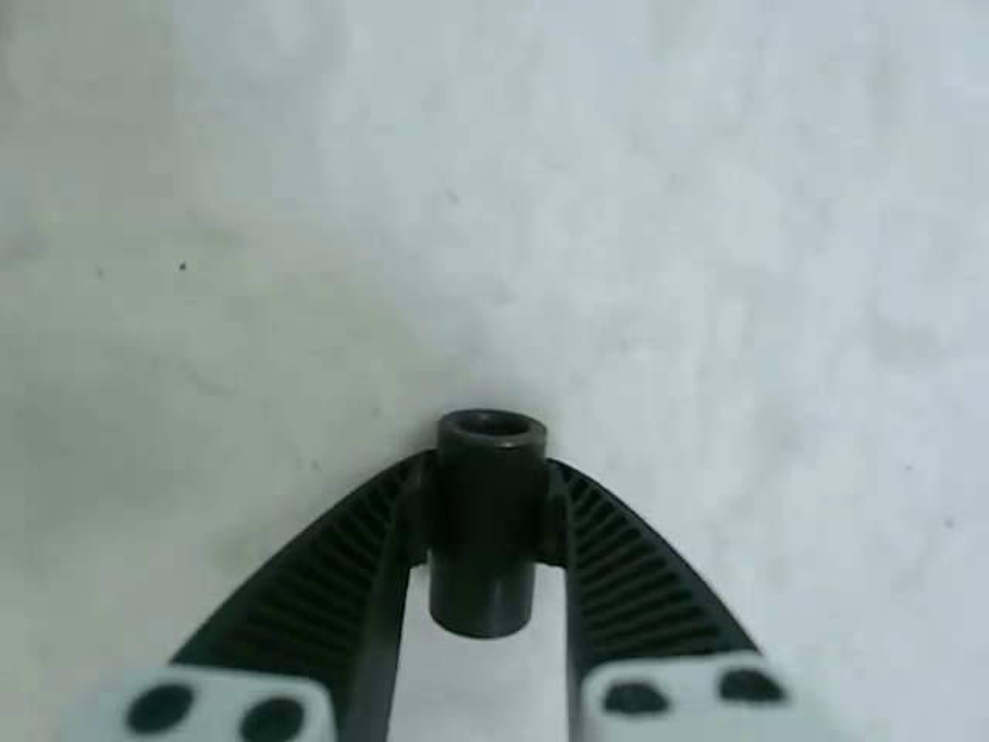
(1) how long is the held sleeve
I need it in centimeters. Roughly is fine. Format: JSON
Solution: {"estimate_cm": 4}
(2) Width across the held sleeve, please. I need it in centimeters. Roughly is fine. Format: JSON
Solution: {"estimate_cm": 2}
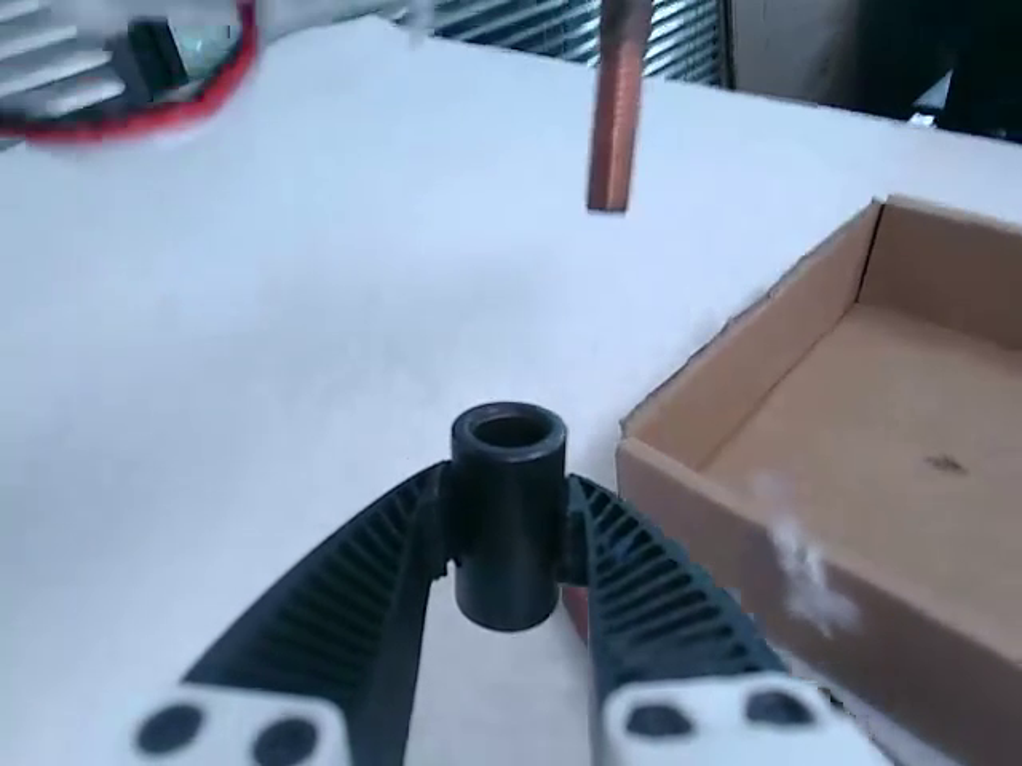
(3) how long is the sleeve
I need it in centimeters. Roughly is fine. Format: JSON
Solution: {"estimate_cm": 4}
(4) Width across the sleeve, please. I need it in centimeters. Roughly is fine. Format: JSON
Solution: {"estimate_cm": 2}
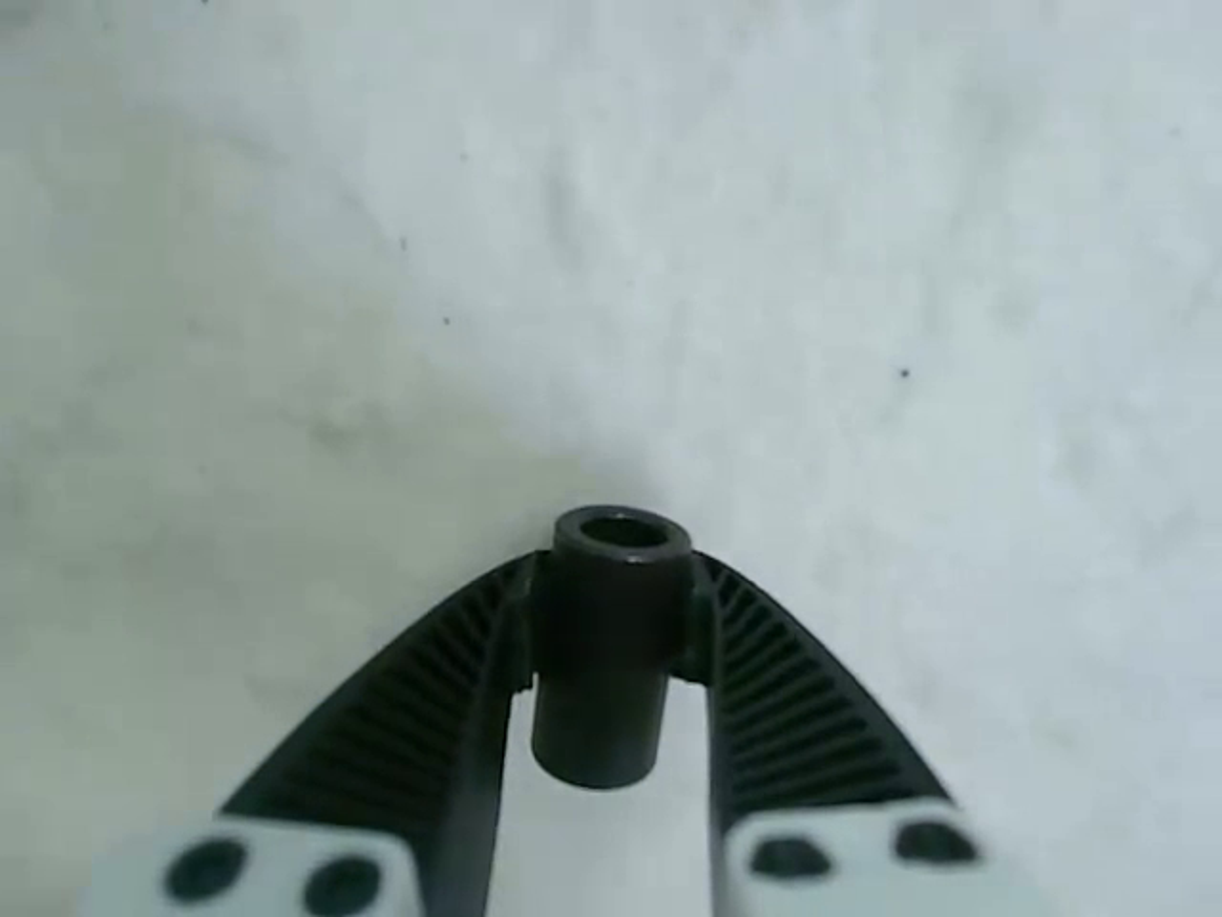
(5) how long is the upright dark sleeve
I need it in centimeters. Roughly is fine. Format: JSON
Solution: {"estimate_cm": 4}
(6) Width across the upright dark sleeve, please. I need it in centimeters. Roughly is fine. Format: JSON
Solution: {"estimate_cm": 2}
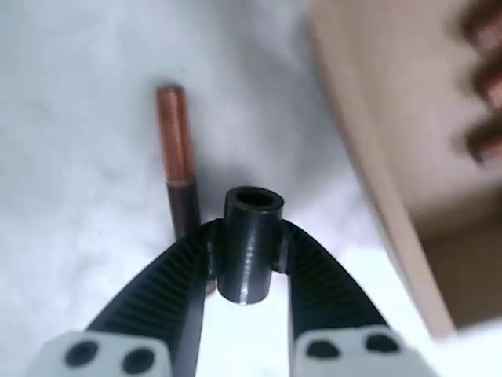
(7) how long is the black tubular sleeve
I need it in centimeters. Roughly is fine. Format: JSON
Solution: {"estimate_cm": 4}
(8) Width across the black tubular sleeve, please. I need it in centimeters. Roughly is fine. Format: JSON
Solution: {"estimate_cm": 2}
